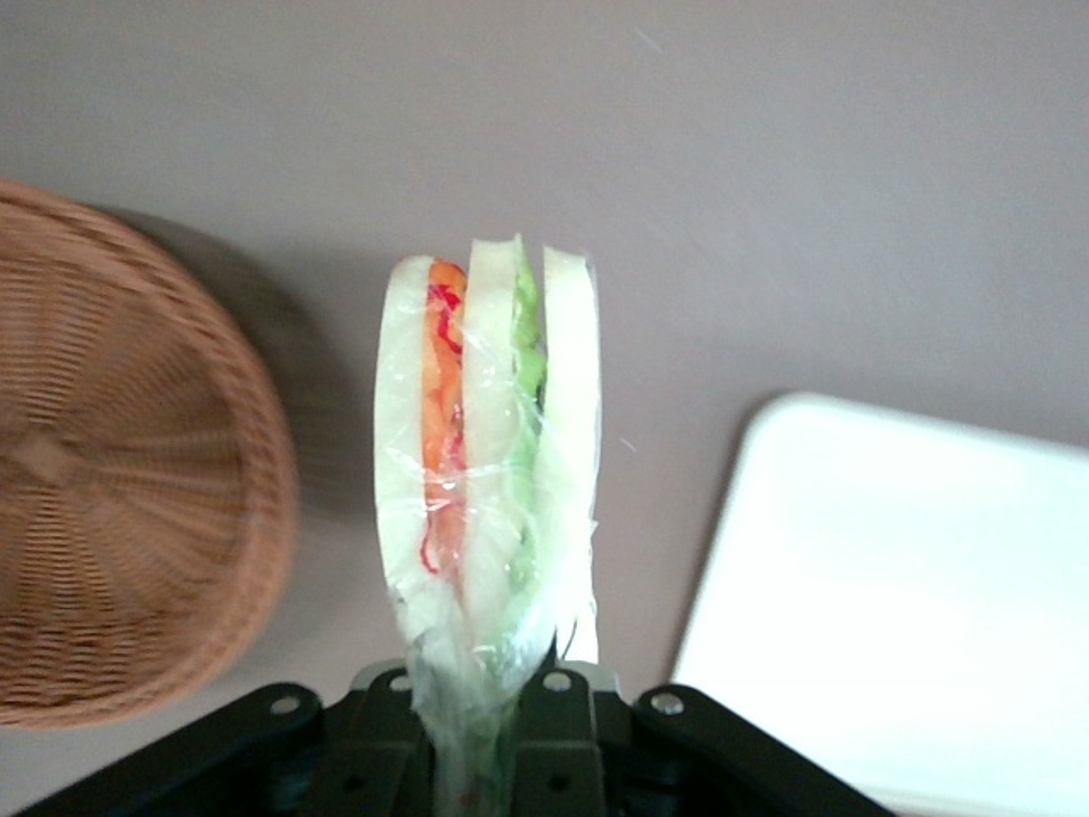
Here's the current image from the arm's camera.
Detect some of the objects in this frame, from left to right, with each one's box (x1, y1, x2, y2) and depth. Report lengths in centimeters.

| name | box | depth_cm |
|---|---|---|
| brown wicker basket | [0, 180, 298, 728] | 36.9 |
| white tray | [674, 395, 1089, 817] | 42.2 |

